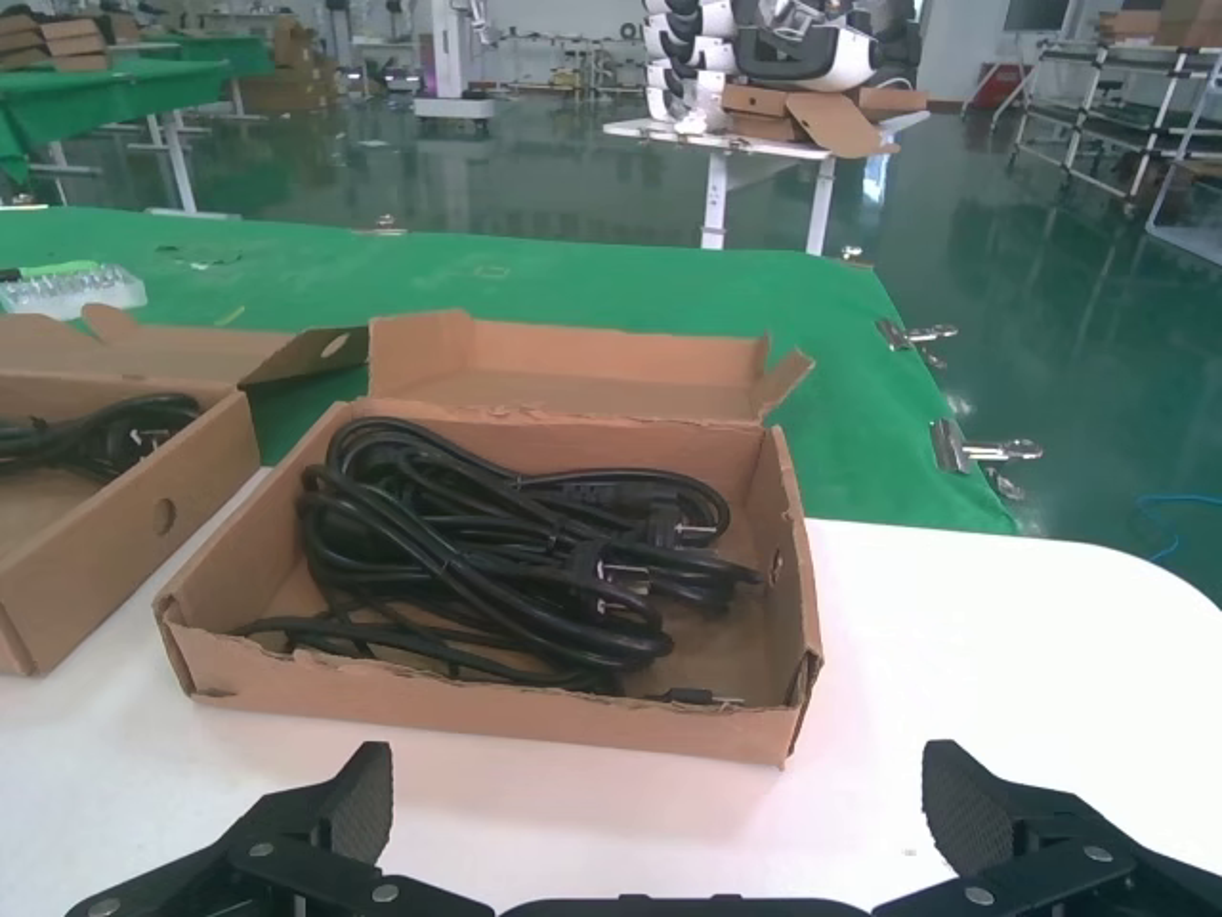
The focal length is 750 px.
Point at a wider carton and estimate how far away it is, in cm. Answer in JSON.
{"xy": [587, 373], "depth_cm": 60.0}
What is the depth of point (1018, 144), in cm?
461.8
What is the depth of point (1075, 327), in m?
2.516
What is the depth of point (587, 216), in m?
3.473
